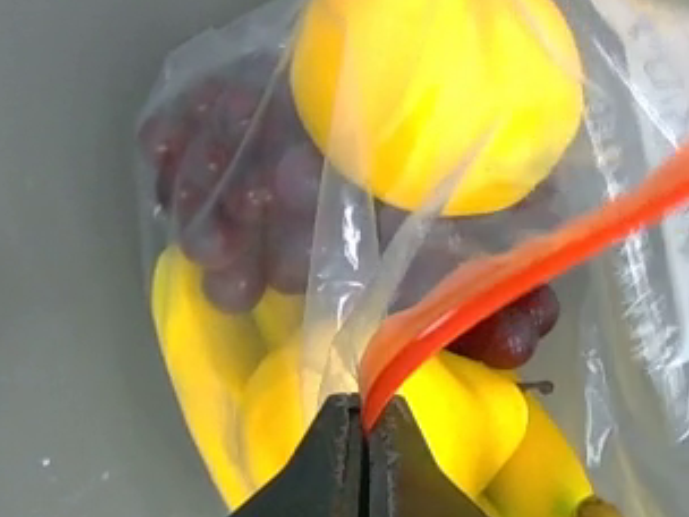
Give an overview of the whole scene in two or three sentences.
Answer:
A transparent plastic bag lies on a plain grey surface, with dark grapes and several yellow fruits or fruit-like items visible through it. A large rounded yellow item is at the top, and more yellow pieces are at the bottom. The dark tips of a gripper come in from the bottom edge, with a bright orange-red strip running from them toward the right.
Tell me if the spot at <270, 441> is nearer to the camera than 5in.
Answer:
no
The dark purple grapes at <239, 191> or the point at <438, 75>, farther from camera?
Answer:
the dark purple grapes
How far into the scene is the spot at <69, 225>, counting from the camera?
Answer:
approx. 12.6in
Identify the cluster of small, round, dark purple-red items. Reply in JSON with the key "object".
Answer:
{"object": "grapes"}
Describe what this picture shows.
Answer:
A dark gripper holds an orange-red strip over a clear plastic bag containing grapes and yellow fruit on a grey surface.
